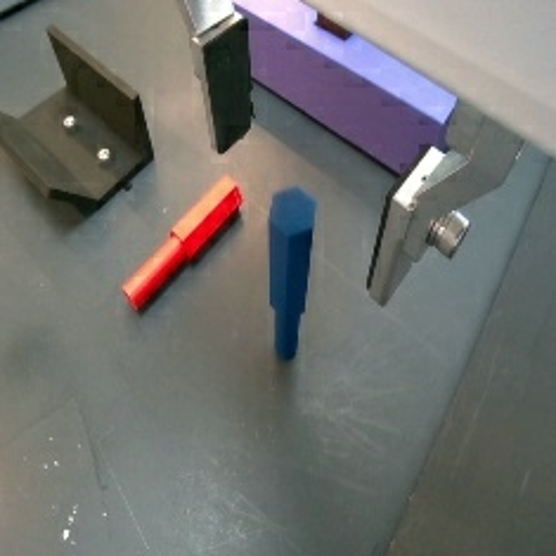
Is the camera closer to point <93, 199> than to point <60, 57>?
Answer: yes
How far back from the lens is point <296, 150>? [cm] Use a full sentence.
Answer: Measured from the camera, point <296, 150> is 32.8 centimetres away.
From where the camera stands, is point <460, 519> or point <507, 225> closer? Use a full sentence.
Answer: The nearer to the camera, of point <460, 519> and point <507, 225>, is point <460, 519>.
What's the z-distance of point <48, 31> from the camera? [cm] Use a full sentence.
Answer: The depth of point <48, 31> is 32.1 centimetres.
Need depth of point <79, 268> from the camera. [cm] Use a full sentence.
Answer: Point <79, 268> is at a depth of 27.1 centimetres.
